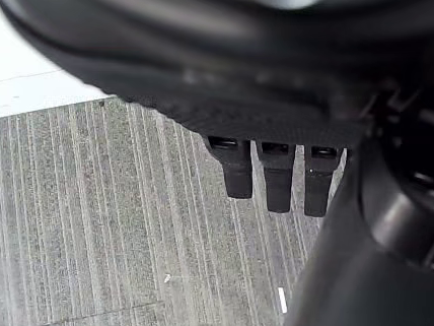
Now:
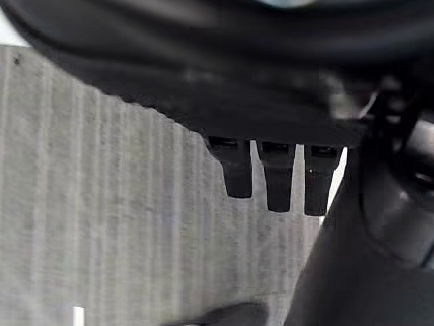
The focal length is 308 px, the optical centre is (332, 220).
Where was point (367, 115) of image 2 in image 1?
on the gripper
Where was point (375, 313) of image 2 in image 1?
on the gripper
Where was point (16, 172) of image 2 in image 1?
[191, 183]
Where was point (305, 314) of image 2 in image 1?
on the gripper
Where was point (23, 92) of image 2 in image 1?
hidden
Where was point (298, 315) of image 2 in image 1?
on the gripper
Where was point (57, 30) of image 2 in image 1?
on the gripper
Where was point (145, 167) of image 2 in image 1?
hidden
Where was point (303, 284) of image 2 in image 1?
on the gripper
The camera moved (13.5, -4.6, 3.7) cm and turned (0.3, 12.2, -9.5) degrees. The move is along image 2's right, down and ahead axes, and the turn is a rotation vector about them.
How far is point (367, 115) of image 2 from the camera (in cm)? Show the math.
Same point in image 1: it moves with the camera, so can't triangulate
Depth by eye: about 5.8 cm
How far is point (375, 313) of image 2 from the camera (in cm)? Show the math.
Same point in image 1: it moves with the camera, so can't triangulate
Depth by eye: about 6.2 cm
